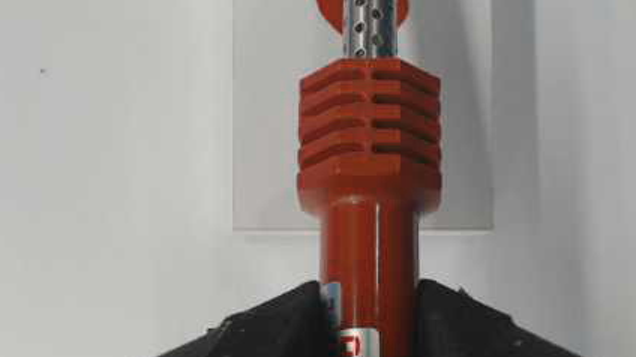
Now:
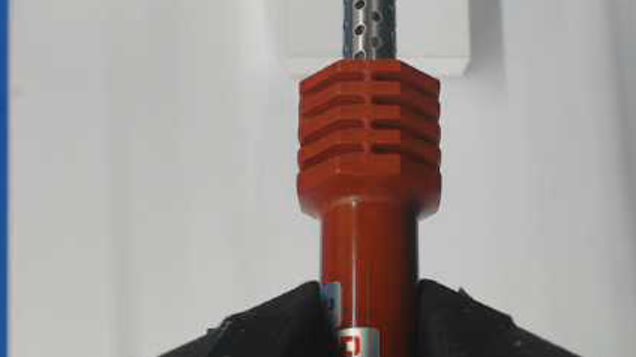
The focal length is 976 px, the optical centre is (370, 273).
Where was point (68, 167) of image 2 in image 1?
out of view
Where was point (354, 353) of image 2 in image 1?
moved
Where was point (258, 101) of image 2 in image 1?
[192, 240]
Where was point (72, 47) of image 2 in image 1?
out of view
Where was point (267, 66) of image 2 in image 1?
[204, 193]
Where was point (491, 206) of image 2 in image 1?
out of view
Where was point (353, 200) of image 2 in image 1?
moved
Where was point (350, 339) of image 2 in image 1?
moved
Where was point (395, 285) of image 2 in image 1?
moved
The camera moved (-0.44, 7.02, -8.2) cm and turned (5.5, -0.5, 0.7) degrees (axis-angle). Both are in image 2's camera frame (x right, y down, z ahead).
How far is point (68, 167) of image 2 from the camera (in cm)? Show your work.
Match in image 1: out of view, so can't triangulate
Estimated depth: about 31.0 cm
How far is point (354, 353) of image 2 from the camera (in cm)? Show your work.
Match in image 1: it moved, so can't triangulate
Estimated depth: about 15.0 cm
